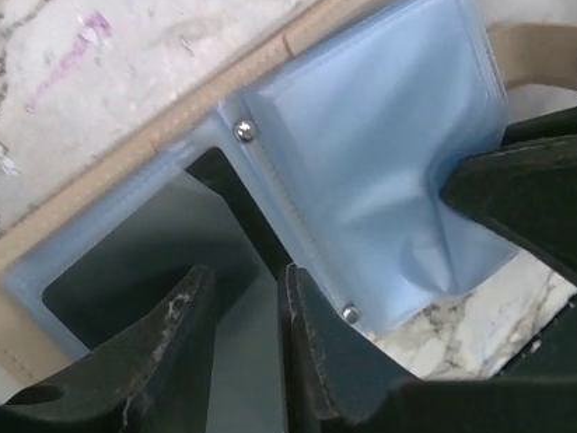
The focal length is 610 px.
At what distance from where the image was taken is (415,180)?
0.568 ft

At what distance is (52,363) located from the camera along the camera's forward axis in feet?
0.49

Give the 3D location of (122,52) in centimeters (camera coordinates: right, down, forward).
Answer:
(-3.8, -3.7, 13.7)

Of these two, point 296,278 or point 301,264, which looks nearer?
point 296,278

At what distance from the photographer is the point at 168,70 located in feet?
0.47

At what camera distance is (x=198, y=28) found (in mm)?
145

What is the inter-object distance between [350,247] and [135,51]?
79mm

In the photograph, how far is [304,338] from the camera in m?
0.10

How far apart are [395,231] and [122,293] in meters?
0.08

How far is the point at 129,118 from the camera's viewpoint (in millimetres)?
142

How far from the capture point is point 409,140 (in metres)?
0.17

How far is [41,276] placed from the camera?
0.439ft

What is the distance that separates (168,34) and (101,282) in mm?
60

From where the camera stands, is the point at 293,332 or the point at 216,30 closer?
the point at 293,332

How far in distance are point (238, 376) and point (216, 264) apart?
0.03 m

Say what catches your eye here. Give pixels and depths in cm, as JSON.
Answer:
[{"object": "dark card", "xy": [140, 252], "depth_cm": 14.2}]

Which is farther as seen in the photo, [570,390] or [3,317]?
[3,317]

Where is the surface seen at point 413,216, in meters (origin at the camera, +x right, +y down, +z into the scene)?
(0.037, 0.000, 0.179)
